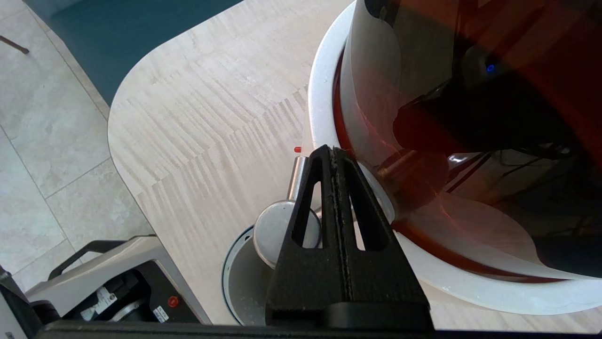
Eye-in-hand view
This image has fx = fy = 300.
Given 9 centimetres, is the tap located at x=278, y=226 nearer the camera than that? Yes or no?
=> No.
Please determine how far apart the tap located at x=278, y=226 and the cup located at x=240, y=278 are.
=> 11.4 centimetres.
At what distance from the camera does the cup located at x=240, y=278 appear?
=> 21.1 centimetres.
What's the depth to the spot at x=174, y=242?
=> 36.1 centimetres.
